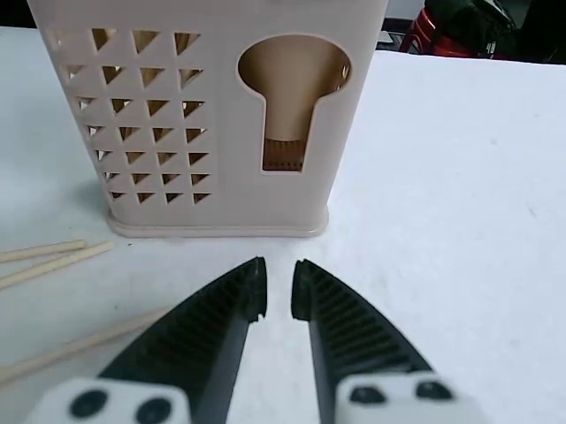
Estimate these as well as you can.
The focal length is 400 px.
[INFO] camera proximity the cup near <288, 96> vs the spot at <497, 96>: cup near <288, 96>
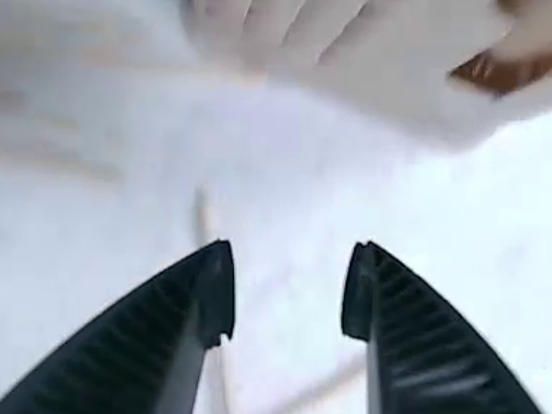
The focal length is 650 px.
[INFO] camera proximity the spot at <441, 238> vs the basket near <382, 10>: basket near <382, 10>
